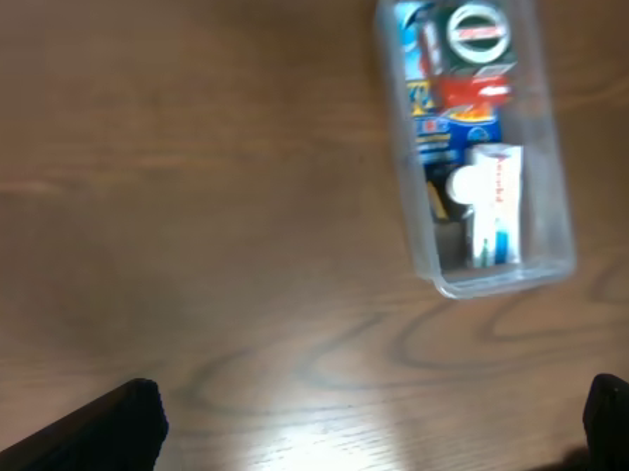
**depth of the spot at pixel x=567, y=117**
49.6 centimeters

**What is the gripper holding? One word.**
Nothing

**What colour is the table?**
The table is brown.

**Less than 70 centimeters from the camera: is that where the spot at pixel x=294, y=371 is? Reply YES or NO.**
YES

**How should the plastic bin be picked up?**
Grip it gently by its rim and keep it level so the items inside don't spill.

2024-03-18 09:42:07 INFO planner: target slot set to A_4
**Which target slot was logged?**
The logged target slot was A_4.

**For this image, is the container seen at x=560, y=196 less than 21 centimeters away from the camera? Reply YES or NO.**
NO

